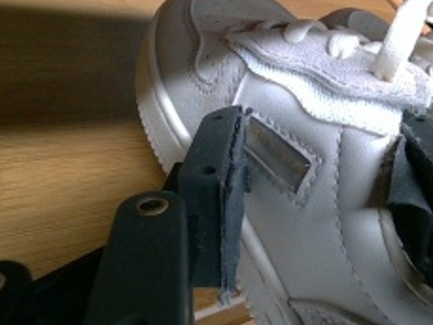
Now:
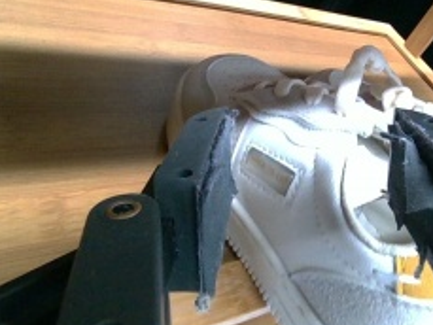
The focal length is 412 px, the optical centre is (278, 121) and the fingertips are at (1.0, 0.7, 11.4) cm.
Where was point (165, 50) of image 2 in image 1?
[136, 5]
